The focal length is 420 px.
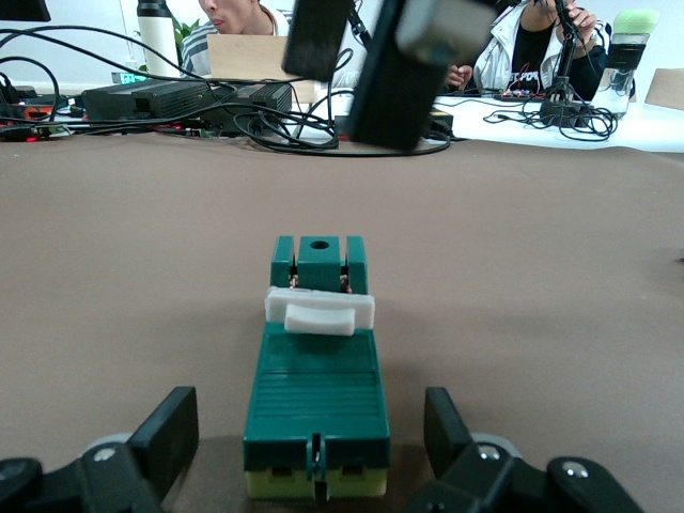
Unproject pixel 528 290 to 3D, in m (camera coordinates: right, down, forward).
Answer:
(0.111, 0.018, 0.249)

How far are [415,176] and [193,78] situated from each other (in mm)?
511

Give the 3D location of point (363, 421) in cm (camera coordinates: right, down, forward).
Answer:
(0.6, 4.8, 12.4)

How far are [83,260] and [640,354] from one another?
325 millimetres

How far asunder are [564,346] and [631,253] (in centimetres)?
14.2

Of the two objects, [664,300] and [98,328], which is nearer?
[98,328]

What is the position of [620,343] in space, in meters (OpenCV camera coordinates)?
(0.138, 0.041, 0.205)

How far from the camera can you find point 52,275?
25.2 cm

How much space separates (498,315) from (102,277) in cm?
23.4

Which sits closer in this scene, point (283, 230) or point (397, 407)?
point (397, 407)

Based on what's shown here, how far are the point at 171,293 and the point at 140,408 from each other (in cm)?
8.6

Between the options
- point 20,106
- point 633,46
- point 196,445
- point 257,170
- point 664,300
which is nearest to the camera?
point 196,445

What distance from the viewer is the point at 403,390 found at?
175 millimetres

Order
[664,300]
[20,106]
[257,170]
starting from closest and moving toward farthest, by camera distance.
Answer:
[664,300]
[257,170]
[20,106]

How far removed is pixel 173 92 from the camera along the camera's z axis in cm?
66.0

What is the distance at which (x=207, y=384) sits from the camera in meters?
0.176

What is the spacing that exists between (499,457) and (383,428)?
0.033 m

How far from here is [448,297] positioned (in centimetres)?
24.0

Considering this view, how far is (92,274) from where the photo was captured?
0.254 meters

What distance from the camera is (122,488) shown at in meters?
0.087

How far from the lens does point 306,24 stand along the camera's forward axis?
0.191m

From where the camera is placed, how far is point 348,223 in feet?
1.088

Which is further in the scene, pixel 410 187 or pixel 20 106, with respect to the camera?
pixel 20 106
